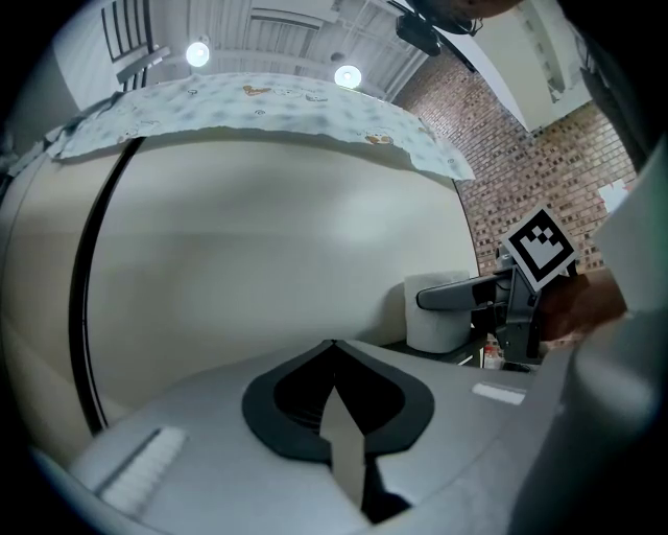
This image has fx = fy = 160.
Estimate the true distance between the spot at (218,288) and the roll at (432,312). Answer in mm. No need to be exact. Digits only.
270
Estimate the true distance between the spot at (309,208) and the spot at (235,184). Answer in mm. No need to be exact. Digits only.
126
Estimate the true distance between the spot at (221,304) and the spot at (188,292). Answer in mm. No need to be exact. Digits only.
51
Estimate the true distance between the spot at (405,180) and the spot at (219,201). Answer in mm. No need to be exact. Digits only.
376
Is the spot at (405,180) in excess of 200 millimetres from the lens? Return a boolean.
True
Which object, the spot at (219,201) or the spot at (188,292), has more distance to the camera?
spot at (219,201)
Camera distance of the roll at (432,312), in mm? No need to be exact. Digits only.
170
